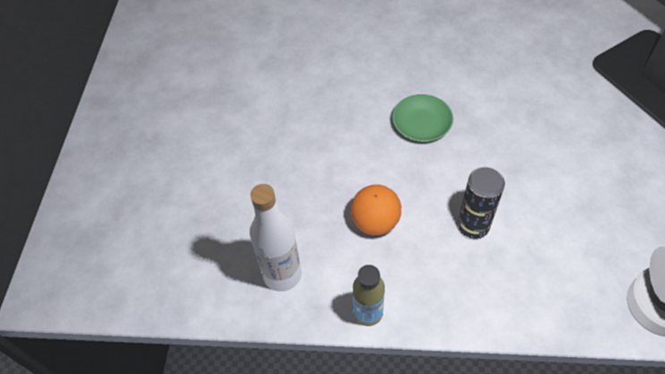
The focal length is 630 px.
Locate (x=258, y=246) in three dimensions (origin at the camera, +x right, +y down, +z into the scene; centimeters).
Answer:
(-9.9, 7.9, 84.7)

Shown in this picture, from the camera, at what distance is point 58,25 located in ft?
3.597

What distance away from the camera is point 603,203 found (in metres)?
1.019

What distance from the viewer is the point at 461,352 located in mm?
900

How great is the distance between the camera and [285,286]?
0.947 meters

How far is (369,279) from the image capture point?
2.700 ft

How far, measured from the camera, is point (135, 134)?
113.6 cm

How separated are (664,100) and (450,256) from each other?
514mm

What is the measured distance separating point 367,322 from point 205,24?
714 mm

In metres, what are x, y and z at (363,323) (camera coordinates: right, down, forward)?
(0.045, 0.199, 0.917)

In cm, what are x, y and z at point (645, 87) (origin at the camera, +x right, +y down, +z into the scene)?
(57.7, -18.4, 113.6)

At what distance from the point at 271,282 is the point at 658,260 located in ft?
1.783

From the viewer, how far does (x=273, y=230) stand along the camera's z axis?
0.824 m

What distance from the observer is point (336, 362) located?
1.706 metres

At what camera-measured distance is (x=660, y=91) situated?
1129mm
